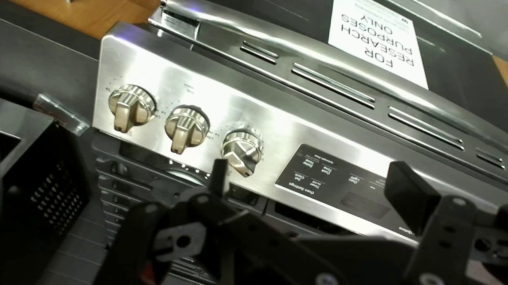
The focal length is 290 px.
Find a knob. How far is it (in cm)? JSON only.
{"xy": [131, 102], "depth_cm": 32.1}
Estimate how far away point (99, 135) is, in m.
0.40
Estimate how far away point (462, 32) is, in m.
0.78
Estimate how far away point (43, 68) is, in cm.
44.1
